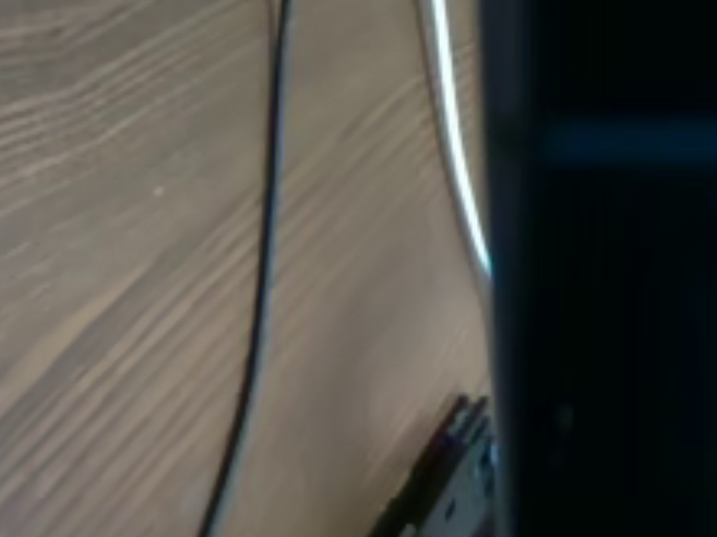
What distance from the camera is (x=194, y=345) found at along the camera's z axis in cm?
44.4

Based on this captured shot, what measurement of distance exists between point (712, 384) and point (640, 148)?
1.4cm

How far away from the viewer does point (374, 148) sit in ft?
1.862

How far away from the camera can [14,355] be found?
1.202 feet

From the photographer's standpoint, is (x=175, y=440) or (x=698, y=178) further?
(x=175, y=440)

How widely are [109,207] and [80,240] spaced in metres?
0.016

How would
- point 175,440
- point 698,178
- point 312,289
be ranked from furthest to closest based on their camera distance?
point 312,289
point 175,440
point 698,178

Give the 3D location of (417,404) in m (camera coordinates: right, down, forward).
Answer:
(0.035, 0.076, 0.622)

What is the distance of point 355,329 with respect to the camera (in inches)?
21.94

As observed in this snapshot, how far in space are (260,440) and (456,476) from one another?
0.167 metres

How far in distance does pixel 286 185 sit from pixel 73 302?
134 millimetres

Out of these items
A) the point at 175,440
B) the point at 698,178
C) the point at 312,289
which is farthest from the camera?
the point at 312,289

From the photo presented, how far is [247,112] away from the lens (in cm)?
46.6

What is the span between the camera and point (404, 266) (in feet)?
1.982

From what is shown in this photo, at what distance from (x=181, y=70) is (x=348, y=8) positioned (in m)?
0.135

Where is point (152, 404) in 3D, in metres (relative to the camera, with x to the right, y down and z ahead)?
(-0.071, 0.048, 0.425)

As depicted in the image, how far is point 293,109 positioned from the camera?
49.6 cm

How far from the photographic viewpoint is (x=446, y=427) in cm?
65.8

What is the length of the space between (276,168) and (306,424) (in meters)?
0.120

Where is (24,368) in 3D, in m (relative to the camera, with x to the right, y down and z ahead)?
(-0.100, 0.029, 0.371)

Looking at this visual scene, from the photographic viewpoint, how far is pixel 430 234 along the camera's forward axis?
0.633 m

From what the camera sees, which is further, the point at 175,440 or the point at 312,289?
the point at 312,289
